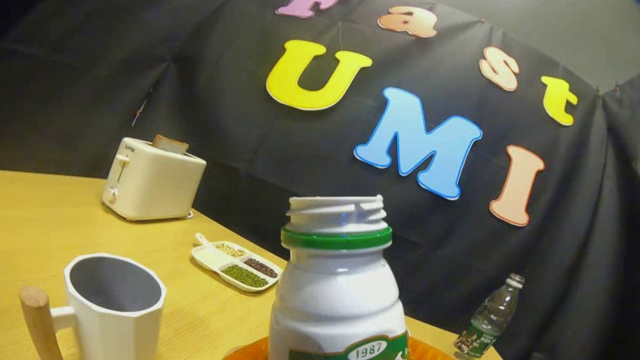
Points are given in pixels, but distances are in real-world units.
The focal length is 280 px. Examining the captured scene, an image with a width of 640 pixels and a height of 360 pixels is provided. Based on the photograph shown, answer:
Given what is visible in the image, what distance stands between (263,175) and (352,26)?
72.6 cm

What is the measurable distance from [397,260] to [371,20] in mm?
1003

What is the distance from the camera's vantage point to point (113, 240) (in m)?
0.378

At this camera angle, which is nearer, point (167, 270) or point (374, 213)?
point (374, 213)

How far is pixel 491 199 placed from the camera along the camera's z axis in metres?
0.731

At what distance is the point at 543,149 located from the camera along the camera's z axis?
0.727m

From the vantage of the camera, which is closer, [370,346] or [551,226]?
[370,346]

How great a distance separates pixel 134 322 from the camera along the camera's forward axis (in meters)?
0.121

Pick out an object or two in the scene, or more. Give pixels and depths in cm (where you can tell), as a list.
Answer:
- white plastic bottle (337, 318): 7.6 cm
- white mug (117, 318): 11.1 cm
- wooden table (5, 224)
- cream toaster (152, 180): 49.6 cm
- clear water bottle (491, 319)

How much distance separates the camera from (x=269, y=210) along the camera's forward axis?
827 millimetres

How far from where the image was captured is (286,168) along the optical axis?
0.840 meters

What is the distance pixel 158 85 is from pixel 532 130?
1.444 m

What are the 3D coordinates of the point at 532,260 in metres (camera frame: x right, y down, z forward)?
(0.688, 0.267, 0.672)

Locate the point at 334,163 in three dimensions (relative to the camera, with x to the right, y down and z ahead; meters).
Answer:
(0.043, -0.058, 0.817)

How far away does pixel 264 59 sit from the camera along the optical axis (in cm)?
93.8

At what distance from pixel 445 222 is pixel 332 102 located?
1.780 ft

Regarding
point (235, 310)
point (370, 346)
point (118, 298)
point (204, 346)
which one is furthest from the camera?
point (235, 310)

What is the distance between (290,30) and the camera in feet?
3.129
